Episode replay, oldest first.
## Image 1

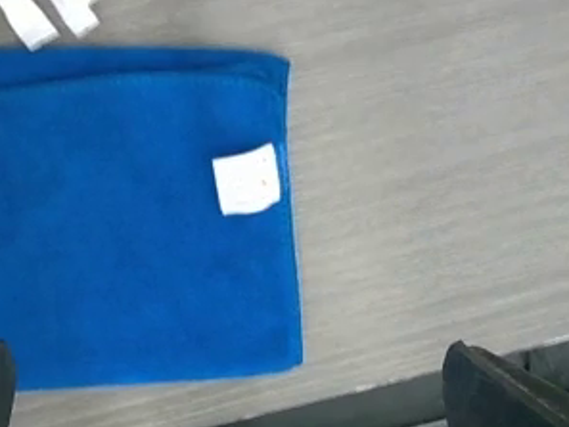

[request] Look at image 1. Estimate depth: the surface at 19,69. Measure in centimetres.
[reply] ~31.4 centimeters
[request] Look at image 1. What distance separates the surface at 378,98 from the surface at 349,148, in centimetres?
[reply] ~2.6 centimeters
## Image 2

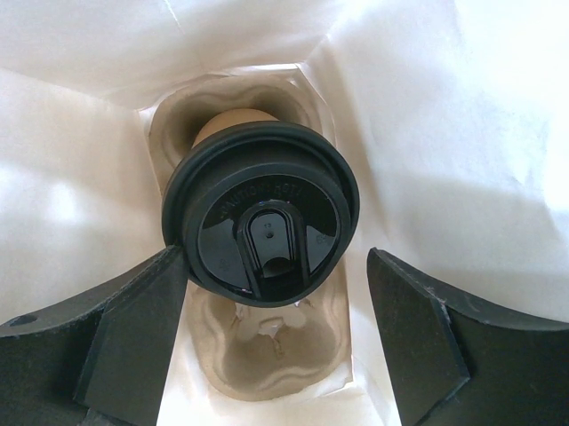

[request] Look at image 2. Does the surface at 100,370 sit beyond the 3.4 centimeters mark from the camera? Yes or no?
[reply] yes
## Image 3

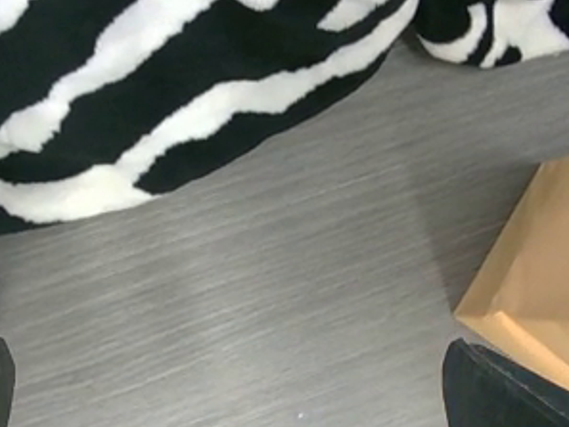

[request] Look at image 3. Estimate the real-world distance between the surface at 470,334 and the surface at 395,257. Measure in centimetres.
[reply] ~6.5 centimeters
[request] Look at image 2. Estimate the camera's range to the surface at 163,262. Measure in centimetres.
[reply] ~12.5 centimeters
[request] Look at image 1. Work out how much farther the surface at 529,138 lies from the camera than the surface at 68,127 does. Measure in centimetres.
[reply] ~4.8 centimeters
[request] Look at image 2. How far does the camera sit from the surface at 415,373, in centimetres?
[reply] ~10.3 centimeters
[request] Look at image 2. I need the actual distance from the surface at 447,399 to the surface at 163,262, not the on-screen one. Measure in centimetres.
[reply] ~9.7 centimeters
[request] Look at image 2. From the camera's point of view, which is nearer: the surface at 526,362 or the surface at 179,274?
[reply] the surface at 526,362
